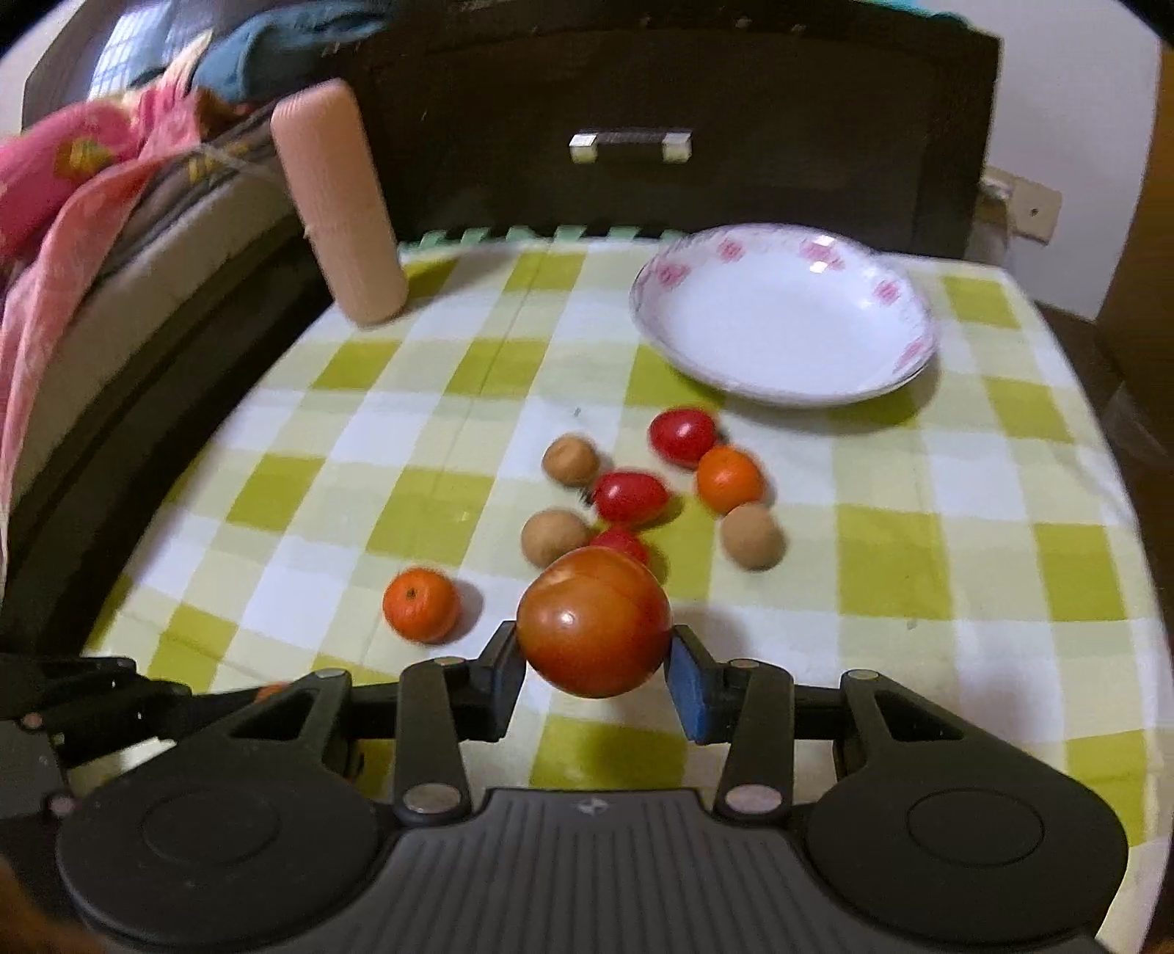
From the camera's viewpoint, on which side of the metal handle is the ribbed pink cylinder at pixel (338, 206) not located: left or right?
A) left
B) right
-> B)
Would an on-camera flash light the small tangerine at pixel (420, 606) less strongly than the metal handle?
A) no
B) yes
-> A)
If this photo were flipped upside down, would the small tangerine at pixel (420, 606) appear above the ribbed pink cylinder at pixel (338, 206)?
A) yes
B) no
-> A)
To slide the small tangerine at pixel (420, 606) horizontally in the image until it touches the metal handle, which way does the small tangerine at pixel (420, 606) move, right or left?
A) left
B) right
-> B)
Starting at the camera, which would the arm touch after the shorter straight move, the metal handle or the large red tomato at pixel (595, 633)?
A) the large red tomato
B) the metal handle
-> A)
